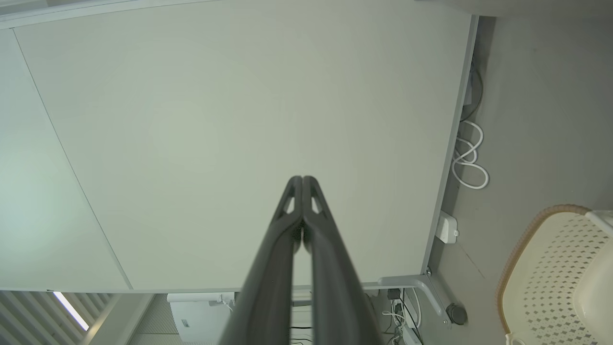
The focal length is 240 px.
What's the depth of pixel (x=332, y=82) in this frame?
608 millimetres
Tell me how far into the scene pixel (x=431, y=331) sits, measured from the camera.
1003 millimetres
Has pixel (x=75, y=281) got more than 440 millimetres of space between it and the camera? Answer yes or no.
yes
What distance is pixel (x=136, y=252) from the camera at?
843 millimetres
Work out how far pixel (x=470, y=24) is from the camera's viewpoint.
556 millimetres
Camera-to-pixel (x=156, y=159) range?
689 millimetres
